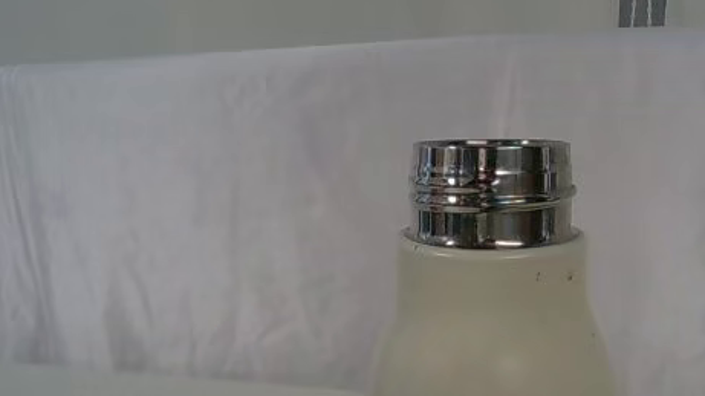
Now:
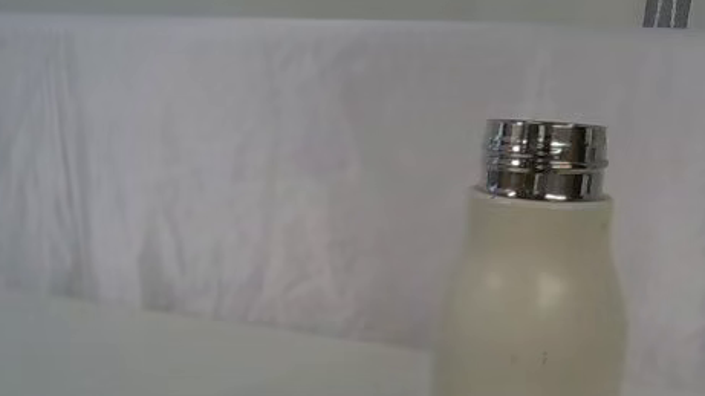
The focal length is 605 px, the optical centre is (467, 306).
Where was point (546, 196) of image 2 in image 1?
[495, 243]
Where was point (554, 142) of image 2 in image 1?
[499, 171]
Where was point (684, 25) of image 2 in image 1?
[661, 21]
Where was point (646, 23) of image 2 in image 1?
[621, 23]
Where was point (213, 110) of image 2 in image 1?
[168, 154]
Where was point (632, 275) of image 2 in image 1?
[627, 295]
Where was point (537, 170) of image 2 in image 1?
[481, 208]
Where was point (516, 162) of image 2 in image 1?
[453, 199]
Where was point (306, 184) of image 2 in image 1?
[272, 224]
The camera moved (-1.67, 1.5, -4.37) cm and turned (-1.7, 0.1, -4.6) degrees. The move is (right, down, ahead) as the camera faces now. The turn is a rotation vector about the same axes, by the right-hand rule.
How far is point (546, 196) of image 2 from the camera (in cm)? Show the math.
Match in image 1: (495, 243)
Lens distortion: small
With the camera's turn undone = (495, 243) rotated by (1.7, -0.1, 4.6) degrees = (500, 227)
Disparity in x = 500 - 546 = -46 px
Pixels from centre = 500 - 467 = 33 px
Depth = (focal length · move right - pixels from centre · move ahead) / disparity = (605 · (-1.67) - 33 · (-4.37)) / (-46) = (-1010.35 - (-144.21)) / (-46) = -866.14 / (-46) = 18.8 cm
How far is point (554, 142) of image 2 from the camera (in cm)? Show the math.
Match in image 1: (499, 171)
Lens distortion: small
With the camera's turn undone = (499, 171) rotated by (1.7, -0.1, 4.6) degrees = (510, 155)
Disparity in x = 510 - 554 = -44 px
Pixels from centre = 510 - 467 = 43 px
Depth = (focal length · move right - pixels from centre · move ahead) / disparity = (605 · (-1.67) - 43 · (-4.37)) / (-44) = (-1010.35 - (-187.91)) / (-44) = -822.44 / (-44) = 18.7 cm
